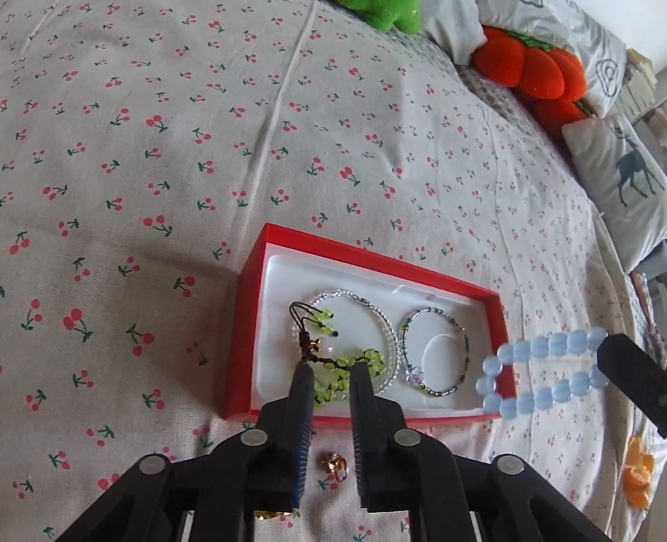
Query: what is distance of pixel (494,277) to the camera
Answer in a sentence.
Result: Looking through the camera, pixel (494,277) is about 33.4 centimetres away.
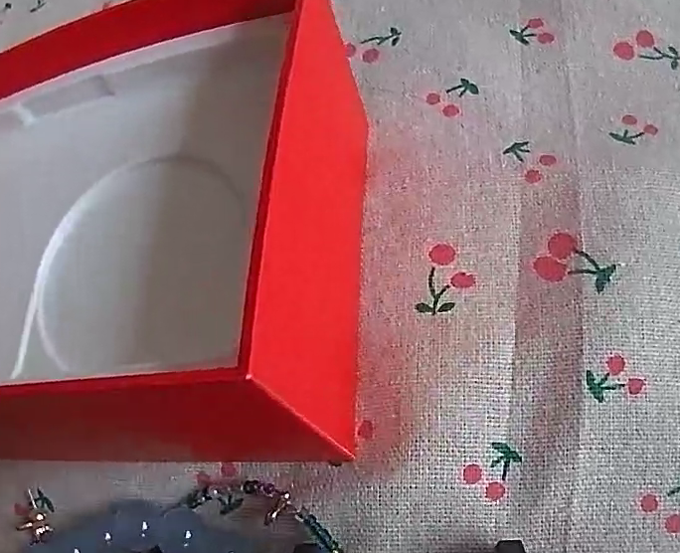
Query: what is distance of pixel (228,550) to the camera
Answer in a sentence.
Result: Looking through the camera, pixel (228,550) is about 12.4 centimetres away.
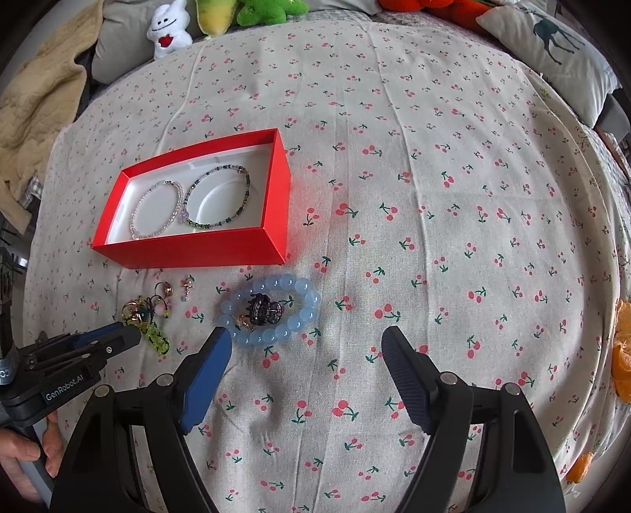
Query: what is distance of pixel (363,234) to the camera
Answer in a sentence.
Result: Looking through the camera, pixel (363,234) is about 19.0 centimetres away.
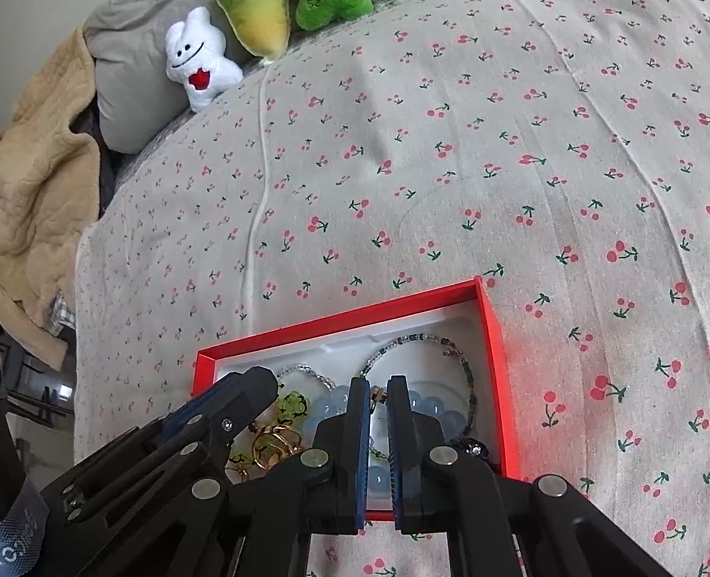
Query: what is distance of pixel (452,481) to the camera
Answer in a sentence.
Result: Looking through the camera, pixel (452,481) is about 6.8 centimetres away.
